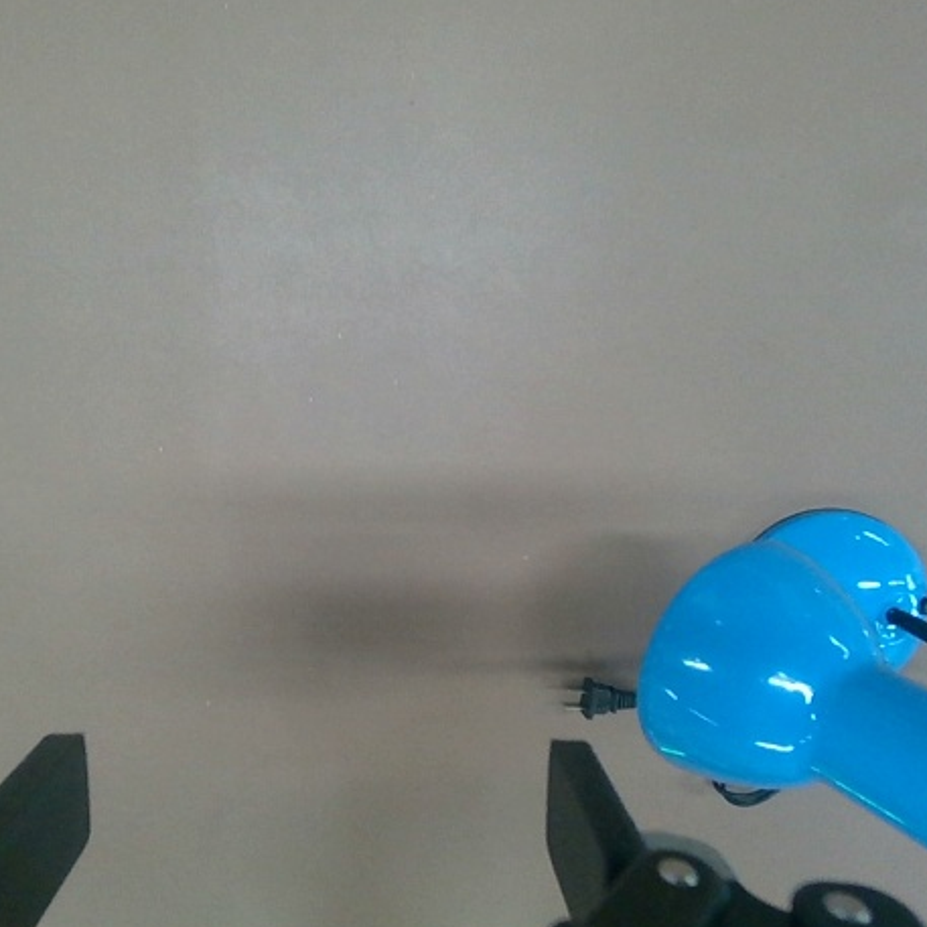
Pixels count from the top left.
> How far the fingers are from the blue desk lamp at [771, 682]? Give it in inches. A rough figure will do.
9 inches.
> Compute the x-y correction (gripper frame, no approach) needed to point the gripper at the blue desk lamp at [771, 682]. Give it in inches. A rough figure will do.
7 inches right / 2 inches down.
